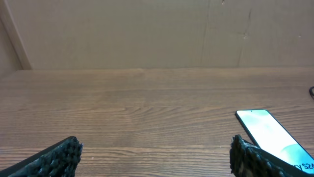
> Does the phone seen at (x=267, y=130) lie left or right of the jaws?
right
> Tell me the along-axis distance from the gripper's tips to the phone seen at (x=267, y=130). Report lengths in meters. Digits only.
0.180
